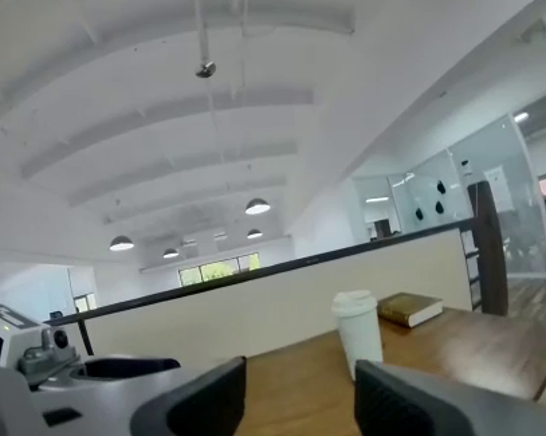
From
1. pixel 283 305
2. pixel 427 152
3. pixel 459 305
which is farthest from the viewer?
pixel 427 152

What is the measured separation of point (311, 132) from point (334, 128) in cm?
79.4

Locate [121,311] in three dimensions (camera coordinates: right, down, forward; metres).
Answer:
(-0.531, 0.293, 0.570)

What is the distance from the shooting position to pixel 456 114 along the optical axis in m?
2.412

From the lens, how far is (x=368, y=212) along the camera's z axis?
3800 millimetres

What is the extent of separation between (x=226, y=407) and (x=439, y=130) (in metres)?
4.303

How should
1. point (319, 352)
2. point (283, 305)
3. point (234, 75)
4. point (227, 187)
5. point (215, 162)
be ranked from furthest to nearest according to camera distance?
1. point (227, 187)
2. point (215, 162)
3. point (234, 75)
4. point (283, 305)
5. point (319, 352)

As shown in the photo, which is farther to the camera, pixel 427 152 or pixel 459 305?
pixel 427 152

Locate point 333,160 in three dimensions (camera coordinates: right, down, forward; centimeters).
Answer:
(96.0, -96.3, 323.1)

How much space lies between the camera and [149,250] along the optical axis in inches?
212.55

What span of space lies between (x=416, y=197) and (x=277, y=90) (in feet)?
11.200

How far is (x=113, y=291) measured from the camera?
4.351 m

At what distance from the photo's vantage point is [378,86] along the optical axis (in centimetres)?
194.5

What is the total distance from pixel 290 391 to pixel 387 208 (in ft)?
14.094

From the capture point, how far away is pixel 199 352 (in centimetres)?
56.8

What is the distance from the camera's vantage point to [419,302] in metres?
0.548

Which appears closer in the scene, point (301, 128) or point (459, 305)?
point (459, 305)

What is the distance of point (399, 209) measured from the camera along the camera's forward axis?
12.647 feet

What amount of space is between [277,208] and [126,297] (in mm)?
4807

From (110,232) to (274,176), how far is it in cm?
457.2

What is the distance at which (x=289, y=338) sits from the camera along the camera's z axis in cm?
61.5

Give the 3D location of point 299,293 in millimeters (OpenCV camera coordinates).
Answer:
(91, 260, 663)

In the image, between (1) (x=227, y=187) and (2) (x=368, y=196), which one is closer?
(2) (x=368, y=196)
